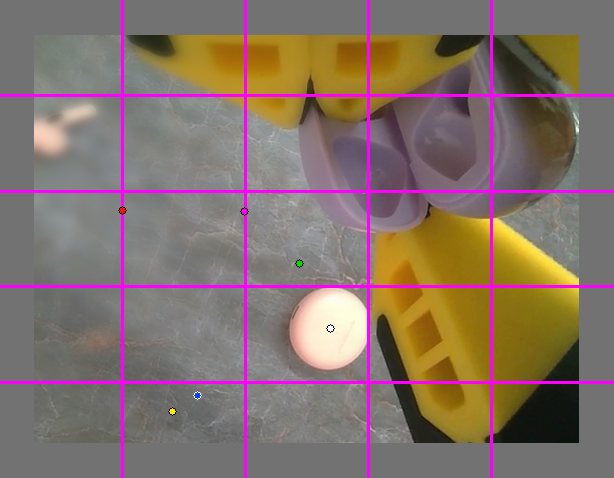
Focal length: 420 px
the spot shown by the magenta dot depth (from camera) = 9.5 inches
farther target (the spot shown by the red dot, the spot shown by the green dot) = the spot shown by the green dot
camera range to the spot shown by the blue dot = 9.4 inches
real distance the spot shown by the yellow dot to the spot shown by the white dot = 4.0 inches
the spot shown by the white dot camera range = 9.6 inches
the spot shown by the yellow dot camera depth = 9.3 inches
